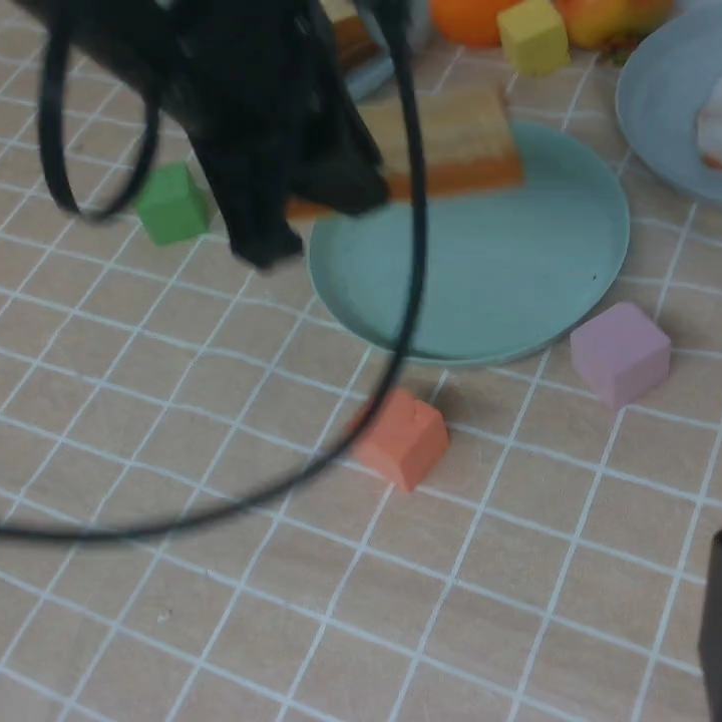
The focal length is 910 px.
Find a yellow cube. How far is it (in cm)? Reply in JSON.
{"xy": [534, 36], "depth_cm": 58.5}
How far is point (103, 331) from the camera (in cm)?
56.2
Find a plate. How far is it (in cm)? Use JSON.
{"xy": [704, 43], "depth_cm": 59.2}
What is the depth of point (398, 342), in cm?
49.3
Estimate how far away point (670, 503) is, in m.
0.435
